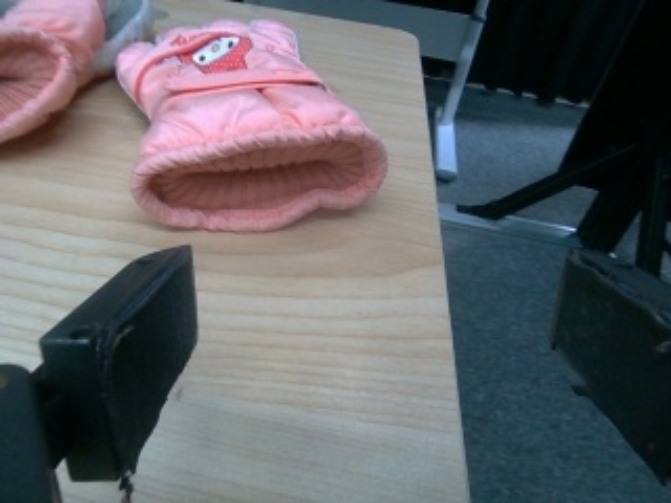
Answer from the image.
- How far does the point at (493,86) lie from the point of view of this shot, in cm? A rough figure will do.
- around 206cm
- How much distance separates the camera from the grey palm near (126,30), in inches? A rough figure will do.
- around 11in
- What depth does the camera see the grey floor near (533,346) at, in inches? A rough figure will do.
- around 39in
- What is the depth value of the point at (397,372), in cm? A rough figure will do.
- around 15cm
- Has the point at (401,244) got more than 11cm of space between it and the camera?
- yes
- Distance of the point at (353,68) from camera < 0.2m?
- no
